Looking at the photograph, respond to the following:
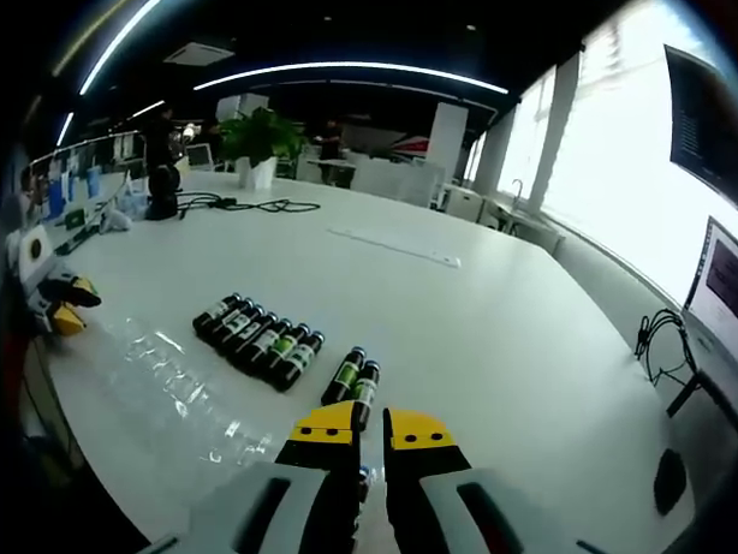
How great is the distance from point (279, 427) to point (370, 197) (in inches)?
39.52

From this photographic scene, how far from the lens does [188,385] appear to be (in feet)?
0.533

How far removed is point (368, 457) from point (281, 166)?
4881 mm

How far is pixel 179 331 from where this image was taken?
21.2 centimetres

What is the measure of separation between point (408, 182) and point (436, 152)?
15.045 feet

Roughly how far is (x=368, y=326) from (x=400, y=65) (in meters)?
4.870

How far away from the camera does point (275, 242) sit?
0.461m

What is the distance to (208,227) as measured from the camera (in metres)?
0.470

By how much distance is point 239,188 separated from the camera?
2.882 feet

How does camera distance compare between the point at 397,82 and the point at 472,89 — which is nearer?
the point at 472,89

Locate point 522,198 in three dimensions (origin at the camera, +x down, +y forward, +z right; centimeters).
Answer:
(-90.4, 241.0, 173.7)

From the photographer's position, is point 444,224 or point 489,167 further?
point 489,167

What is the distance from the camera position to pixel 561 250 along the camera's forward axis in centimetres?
138.2

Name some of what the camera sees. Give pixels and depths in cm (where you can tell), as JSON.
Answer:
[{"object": "green plant", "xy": [259, 137], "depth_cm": 73.3}, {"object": "table", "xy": [489, 335], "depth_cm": 31.1}, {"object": "clear box", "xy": [177, 383]}]

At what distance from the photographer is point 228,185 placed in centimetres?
90.3

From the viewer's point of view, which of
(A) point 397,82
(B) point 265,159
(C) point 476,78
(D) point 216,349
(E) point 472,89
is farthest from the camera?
(A) point 397,82

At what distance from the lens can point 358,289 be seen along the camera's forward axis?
0.363m

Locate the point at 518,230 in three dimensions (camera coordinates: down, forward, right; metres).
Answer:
(-0.374, 1.715, 1.168)
